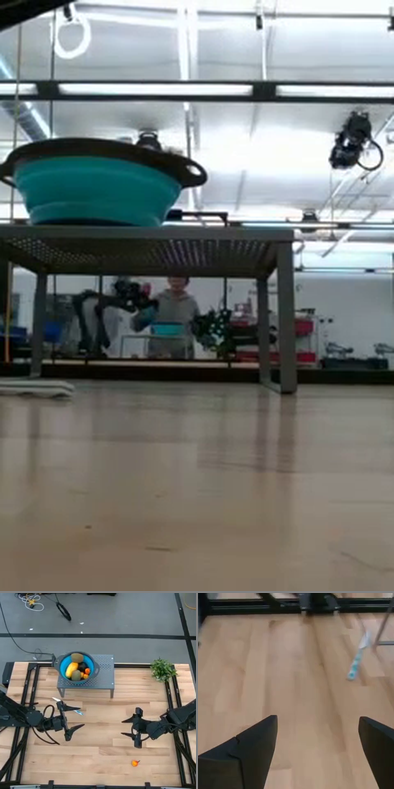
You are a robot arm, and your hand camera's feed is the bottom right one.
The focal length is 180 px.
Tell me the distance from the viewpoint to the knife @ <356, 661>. Its depth is about 42.3 cm.
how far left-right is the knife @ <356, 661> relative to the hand 11.2 cm right or so.
